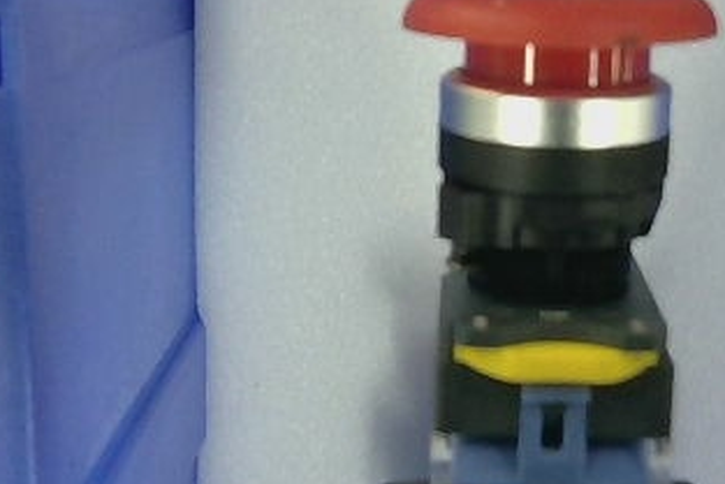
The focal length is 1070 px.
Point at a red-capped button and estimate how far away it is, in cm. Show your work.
Position in the image: (547, 38)
Edges: (443, 37), (712, 37)
Span in the image = 712 - 443 = 269 px
Real span ≈ 3.3 cm
Depth = focal length × real span / span in the image = 1070 × 3.3 / 269 = 13.1 cm
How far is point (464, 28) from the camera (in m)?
0.13
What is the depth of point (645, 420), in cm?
13.4
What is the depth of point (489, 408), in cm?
13.4
